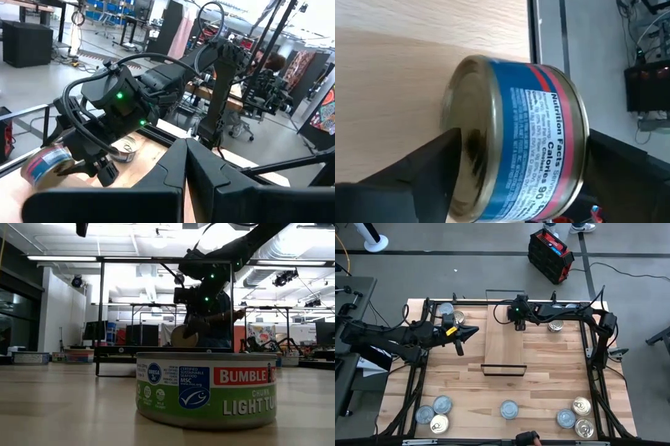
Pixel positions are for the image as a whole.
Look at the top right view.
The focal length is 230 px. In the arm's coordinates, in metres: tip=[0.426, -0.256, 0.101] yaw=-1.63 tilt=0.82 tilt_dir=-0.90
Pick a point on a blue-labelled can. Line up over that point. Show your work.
Blue-labelled can: pixel (531, 139)
Spot straight below the gripper: (522, 137)
Error right in the picture: about -0.015 m (as if seen from straight overhead; perspective puts the point's pixel right of the landing spot)
Error up in the picture: about 0.000 m
Picture right, in the arm's axes = (cos(yaw), sin(yaw)) = (cos(-1.63), sin(-1.63)) = (-0.059, -0.998)
Picture up, in the arm's axes = (-sin(yaw), cos(yaw)) = (0.998, -0.059)
Move = error right * picture right + error up * picture up = -0.015 * (-0.059, -0.998) + 0.000 * (0.998, -0.059) = (0.001, 0.015) m
New position = tip + move = (0.426, -0.256) + (0.001, 0.015) = (0.427, -0.241) m
Length of the move = sqrt(0.001^2 + 0.015^2) = 0.015 m
Already lined up (within 0.02 m)? 0.015 < 0.02, so yes
